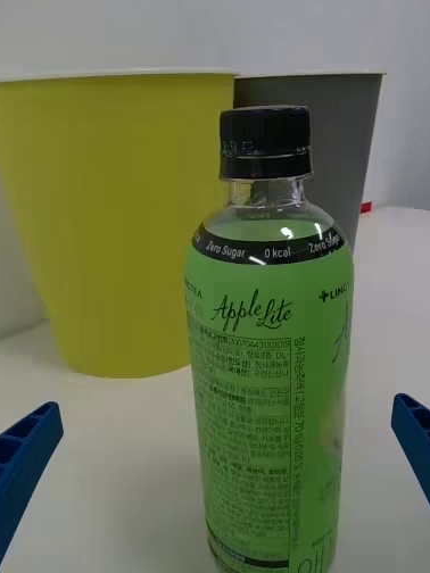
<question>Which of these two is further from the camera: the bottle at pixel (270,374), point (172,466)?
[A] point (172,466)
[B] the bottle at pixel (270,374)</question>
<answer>[A]</answer>
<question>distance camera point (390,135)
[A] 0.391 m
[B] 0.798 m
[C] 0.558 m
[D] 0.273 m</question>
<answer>[B]</answer>
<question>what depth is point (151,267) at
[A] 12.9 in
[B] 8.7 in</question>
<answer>[A]</answer>
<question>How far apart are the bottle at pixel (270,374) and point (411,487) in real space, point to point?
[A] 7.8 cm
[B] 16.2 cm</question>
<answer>[B]</answer>
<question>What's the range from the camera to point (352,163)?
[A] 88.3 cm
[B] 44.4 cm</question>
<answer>[B]</answer>
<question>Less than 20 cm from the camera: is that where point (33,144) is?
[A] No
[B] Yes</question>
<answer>[A]</answer>
